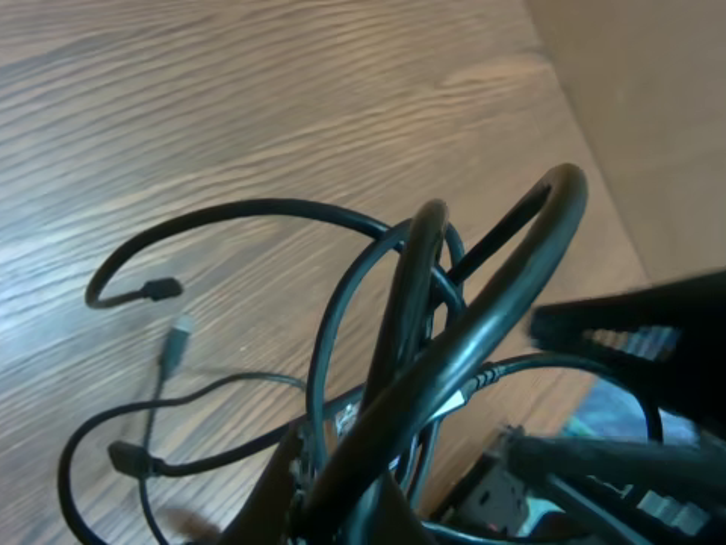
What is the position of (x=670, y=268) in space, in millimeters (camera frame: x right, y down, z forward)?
(456, -6, 748)

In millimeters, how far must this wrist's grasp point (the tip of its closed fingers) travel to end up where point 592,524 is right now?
104

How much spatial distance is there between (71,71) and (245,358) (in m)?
0.244

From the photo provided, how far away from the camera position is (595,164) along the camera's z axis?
747 mm

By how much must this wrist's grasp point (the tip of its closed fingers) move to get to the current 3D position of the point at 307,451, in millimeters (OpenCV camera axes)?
(-3, -5, -17)

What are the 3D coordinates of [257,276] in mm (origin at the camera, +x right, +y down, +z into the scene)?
(-86, 3, 398)

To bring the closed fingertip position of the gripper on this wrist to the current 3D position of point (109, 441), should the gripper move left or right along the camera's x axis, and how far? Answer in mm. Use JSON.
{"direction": "left", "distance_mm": 162}

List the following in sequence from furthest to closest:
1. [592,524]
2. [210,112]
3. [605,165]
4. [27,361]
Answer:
[605,165] → [210,112] → [27,361] → [592,524]

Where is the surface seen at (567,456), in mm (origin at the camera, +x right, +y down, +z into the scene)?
(60, 54, 147)

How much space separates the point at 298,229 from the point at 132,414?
0.197m

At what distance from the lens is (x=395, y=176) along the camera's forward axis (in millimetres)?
507

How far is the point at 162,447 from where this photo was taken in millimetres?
333

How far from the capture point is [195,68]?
15.65 inches

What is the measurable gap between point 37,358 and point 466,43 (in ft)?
1.887

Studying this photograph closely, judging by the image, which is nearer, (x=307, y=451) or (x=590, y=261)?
(x=307, y=451)

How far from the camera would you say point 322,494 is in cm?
6.9

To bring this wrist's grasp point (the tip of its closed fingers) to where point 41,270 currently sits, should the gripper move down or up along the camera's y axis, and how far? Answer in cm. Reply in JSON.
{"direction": "up", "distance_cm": 3.5}

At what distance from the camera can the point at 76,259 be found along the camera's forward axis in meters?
0.321

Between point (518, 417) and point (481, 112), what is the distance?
361 mm

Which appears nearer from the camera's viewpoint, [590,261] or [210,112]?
[210,112]

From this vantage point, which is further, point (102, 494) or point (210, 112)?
point (210, 112)

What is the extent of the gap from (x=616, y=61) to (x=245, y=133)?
21.19 inches

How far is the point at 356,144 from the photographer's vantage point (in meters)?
0.483

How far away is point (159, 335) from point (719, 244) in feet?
2.375

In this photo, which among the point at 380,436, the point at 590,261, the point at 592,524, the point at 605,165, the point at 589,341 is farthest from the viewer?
the point at 605,165

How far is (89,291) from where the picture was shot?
0.315 m

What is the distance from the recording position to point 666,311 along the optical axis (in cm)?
19.4
